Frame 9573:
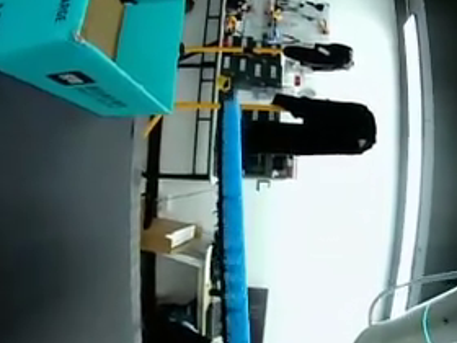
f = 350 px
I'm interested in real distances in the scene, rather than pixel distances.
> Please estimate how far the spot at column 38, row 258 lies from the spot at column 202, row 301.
232.1 centimetres.
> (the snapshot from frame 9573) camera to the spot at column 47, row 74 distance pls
41.1 centimetres.
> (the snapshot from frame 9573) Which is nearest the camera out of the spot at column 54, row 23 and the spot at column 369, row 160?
The spot at column 54, row 23.
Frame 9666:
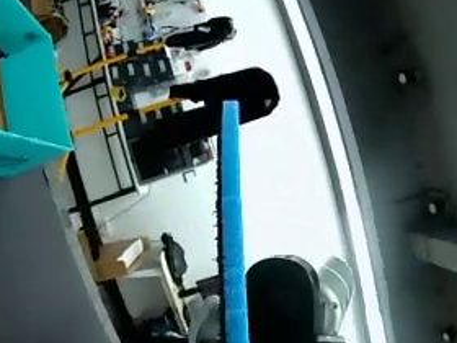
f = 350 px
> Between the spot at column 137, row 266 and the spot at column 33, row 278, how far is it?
218.2 centimetres.
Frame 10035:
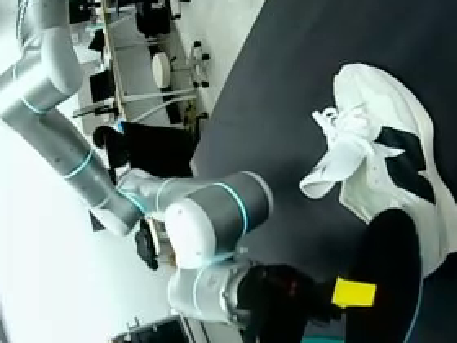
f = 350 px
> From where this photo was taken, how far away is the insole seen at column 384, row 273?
29.1 centimetres.
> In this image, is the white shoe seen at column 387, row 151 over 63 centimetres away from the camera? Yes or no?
No.
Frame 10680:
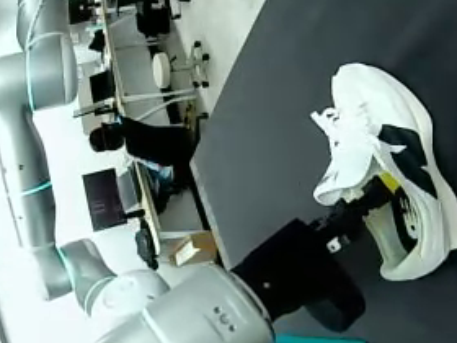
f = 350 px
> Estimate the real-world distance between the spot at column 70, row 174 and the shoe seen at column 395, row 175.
359.8 centimetres.
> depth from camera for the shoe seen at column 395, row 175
34.2 centimetres.
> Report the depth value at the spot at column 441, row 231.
32.7 centimetres.
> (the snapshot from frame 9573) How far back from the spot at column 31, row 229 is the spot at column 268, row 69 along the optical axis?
232.8 centimetres.
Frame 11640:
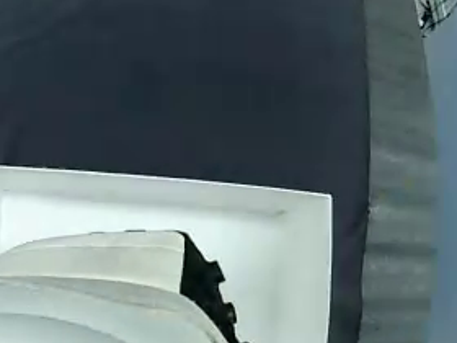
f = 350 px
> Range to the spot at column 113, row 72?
44.0 centimetres.
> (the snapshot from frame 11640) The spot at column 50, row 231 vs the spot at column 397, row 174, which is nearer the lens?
The spot at column 50, row 231.
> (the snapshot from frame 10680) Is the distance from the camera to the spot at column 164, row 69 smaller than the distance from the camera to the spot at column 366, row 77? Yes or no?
No.
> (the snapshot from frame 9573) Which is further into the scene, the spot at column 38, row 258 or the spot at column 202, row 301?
The spot at column 202, row 301.
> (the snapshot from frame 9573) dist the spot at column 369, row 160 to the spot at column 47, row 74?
316.3 centimetres.
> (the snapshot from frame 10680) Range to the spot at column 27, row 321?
271.8 centimetres.
